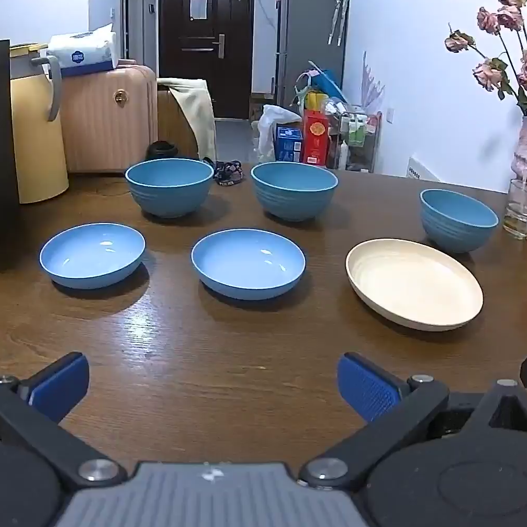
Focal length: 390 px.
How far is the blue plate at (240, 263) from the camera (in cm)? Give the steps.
Physical size ≈ 14.5 cm
Opposite edges: (193, 264), (304, 264)
Size in pixels = 304 − 193 = 111 px
Depth = focal length × physical size ÷ size in pixels = 390 × 14.5 ÷ 111 = 50.9 cm
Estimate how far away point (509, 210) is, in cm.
65.0
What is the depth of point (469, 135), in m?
1.151
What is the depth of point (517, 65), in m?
0.785
